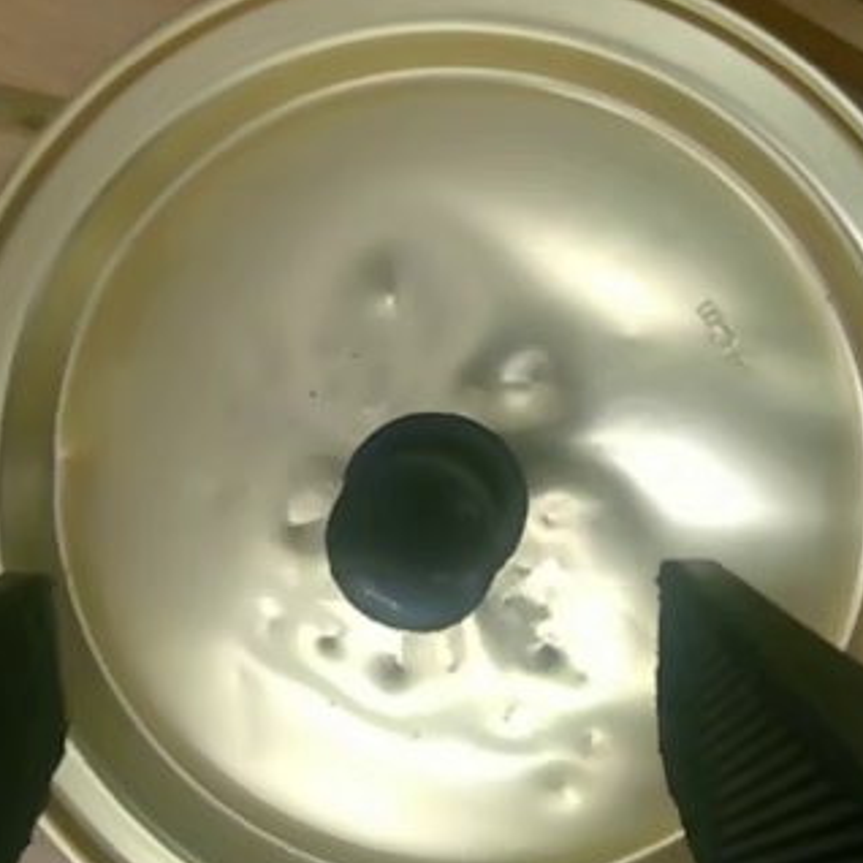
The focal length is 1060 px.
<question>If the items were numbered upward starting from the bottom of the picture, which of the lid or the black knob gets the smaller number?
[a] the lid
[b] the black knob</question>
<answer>b</answer>
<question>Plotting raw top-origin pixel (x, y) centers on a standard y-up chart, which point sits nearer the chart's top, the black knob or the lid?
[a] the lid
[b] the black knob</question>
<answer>b</answer>
